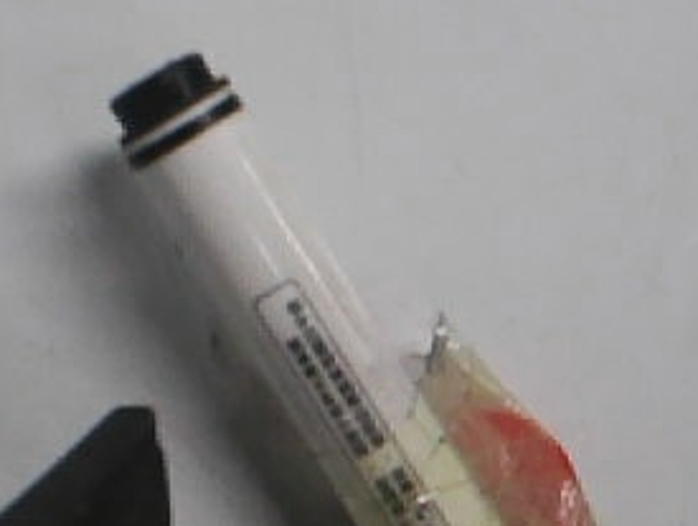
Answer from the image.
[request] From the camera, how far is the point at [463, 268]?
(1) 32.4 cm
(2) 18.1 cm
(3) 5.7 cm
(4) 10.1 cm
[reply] (2)
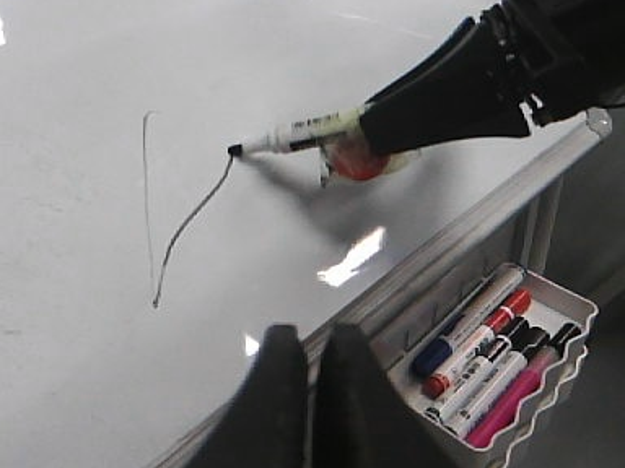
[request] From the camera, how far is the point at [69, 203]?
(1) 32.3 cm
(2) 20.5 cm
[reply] (1)
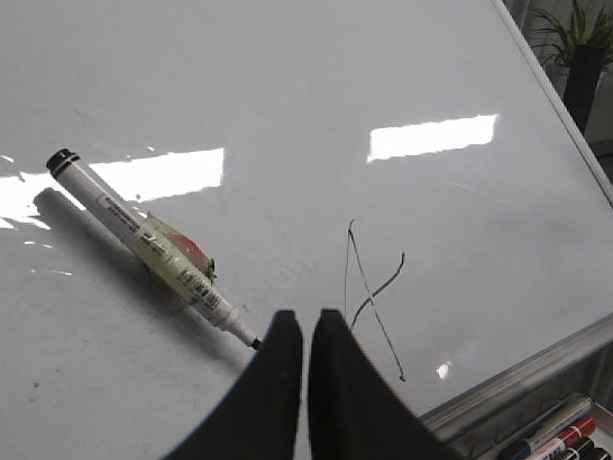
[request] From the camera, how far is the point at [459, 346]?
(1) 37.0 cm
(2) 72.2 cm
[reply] (1)
